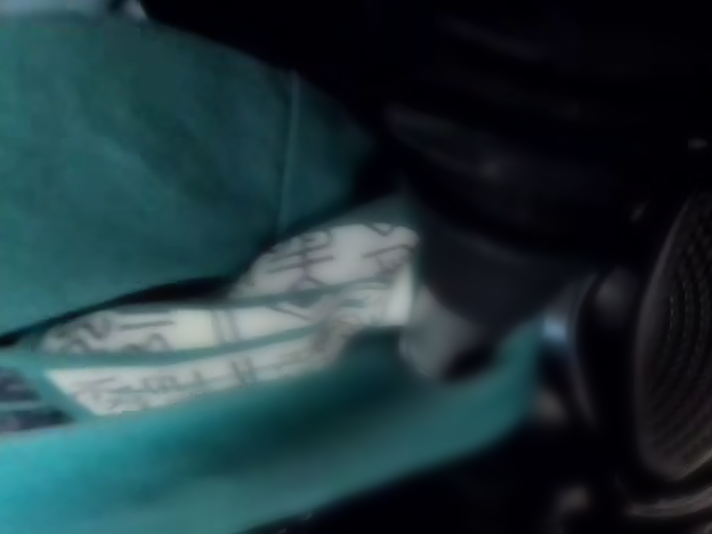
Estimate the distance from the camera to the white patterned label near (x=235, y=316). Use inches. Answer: 2.8 in
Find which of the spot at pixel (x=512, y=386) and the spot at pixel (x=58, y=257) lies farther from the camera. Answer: The spot at pixel (x=512, y=386)
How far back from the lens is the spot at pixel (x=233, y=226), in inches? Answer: 2.8 in
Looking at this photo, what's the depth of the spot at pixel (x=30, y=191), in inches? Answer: 2.4 in
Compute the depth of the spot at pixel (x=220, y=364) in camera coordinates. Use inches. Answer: 3.0 in
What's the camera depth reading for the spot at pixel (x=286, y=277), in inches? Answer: 2.8 in
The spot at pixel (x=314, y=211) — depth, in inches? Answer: 2.9 in
